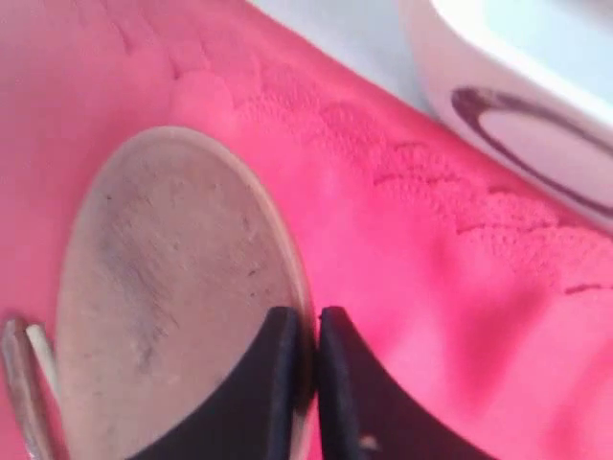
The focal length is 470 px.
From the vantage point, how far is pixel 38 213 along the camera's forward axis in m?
0.234

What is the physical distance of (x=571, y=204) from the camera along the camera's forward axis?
156 mm

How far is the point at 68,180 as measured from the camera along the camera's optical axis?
231 millimetres

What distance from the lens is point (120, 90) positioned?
230 millimetres

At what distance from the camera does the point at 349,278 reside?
182 mm

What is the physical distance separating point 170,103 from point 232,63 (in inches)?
1.36

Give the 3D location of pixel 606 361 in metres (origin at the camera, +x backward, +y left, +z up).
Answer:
(-0.149, -0.094, -0.047)

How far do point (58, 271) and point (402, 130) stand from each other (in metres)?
0.170

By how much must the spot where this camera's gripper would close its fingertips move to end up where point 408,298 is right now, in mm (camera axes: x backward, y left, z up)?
(-53, -39, 0)

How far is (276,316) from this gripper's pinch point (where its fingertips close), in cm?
1.4

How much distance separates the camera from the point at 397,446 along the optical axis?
0.207 feet

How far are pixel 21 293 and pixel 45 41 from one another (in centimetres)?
13.0

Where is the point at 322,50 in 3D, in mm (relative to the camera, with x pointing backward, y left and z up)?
(-203, -7, 69)

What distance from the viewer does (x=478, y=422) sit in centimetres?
15.8

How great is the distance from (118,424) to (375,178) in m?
0.132

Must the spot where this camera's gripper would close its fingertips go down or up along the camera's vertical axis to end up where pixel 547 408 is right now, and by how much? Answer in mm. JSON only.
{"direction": "down", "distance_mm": 31}

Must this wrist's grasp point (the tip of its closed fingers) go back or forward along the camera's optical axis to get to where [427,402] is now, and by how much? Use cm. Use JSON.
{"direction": "forward", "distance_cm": 4.5}

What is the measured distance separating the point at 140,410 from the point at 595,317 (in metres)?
0.157

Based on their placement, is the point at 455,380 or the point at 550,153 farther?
the point at 455,380

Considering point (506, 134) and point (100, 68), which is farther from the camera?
point (100, 68)

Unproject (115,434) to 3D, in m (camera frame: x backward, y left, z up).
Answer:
(-0.174, 0.069, -0.081)

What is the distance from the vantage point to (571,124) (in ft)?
0.367

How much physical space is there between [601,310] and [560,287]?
0.044 feet

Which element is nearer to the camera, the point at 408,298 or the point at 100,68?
the point at 408,298

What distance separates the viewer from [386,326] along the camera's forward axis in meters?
0.175

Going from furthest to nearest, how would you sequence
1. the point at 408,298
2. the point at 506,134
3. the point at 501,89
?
the point at 408,298, the point at 506,134, the point at 501,89

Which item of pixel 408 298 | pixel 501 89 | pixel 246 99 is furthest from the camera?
pixel 246 99
